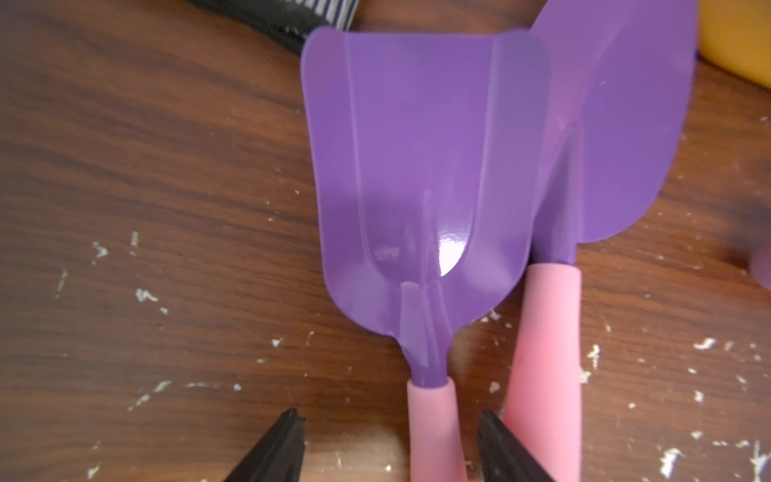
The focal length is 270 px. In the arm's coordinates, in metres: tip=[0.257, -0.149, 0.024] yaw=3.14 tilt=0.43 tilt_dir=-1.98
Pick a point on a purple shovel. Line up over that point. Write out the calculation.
Purple shovel: pixel (427, 109)
Spot straight below the gripper: (381, 398)
Gap right in the picture ≈ 0.012 m
Gap up in the picture ≈ 0.094 m
Picture right, in the arm's axes = (cos(yaw), sin(yaw)) = (cos(3.14), sin(3.14)) = (-1.000, 0.002)
Picture up, in the arm's axes = (-sin(yaw), cos(yaw)) = (-0.002, -1.000)
Move = gap right · picture right + gap up · picture up = 0.012 · (-1.000, 0.002) + 0.094 · (-0.002, -1.000) = (-0.012, -0.094) m
Goal = tip + move = (0.257, -0.149) + (-0.012, -0.094) = (0.245, -0.243) m
Length of the move = √((-0.012)² + (-0.094)²) = 0.095 m
Lined up before the move (within 0.02 m)? 0.095 ≥ 0.02, so no
